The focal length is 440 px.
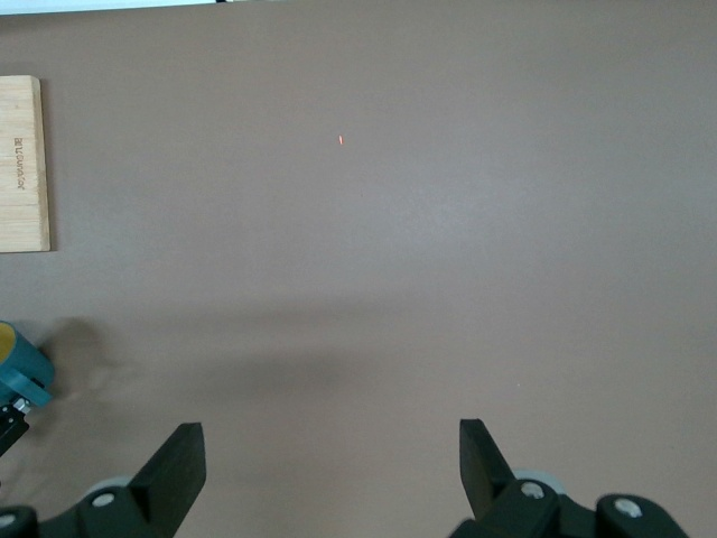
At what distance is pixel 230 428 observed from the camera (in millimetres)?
613

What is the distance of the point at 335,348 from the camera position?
1.980 feet

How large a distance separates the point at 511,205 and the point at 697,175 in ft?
0.82

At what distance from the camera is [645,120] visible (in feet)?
1.89

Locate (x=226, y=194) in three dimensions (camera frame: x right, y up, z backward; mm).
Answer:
(-186, 106, -599)

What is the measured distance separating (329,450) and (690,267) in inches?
21.87

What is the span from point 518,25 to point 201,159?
467 mm

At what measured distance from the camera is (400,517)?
611 millimetres

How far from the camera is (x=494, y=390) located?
59.9 cm

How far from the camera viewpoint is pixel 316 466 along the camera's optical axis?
0.61 meters

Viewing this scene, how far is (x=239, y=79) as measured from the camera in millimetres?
592

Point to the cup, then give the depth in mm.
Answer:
(20, 364), 533 mm

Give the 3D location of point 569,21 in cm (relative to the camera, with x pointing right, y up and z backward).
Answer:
(27.9, 33.3, -57.4)

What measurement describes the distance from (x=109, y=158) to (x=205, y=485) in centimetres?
48.2

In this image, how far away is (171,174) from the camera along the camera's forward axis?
601 millimetres
